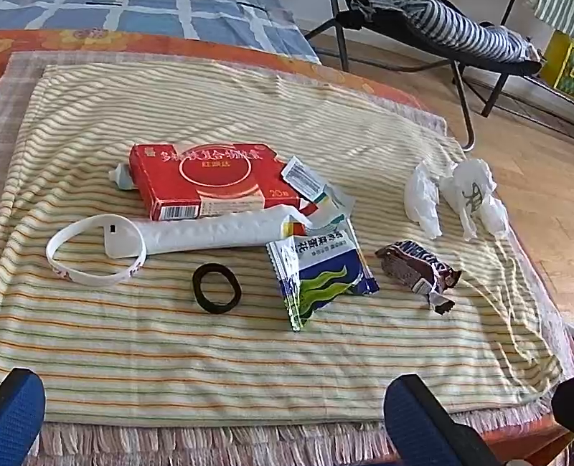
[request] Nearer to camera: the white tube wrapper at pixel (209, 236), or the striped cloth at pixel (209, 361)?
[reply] striped cloth
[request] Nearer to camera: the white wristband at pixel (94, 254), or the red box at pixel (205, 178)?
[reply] white wristband
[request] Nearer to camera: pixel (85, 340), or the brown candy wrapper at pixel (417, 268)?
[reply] pixel (85, 340)
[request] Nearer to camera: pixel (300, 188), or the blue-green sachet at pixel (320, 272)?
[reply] blue-green sachet at pixel (320, 272)
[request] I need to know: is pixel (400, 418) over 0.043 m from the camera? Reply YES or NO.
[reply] YES
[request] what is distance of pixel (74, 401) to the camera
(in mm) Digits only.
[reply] 229
